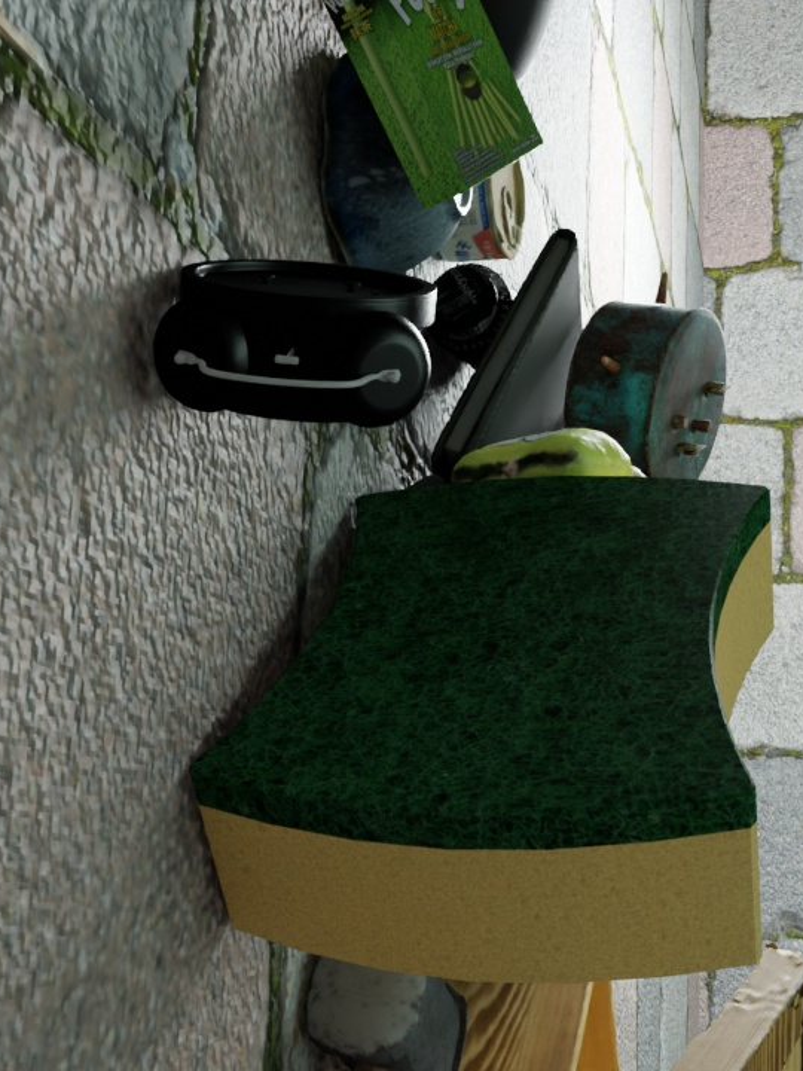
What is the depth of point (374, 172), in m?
0.630
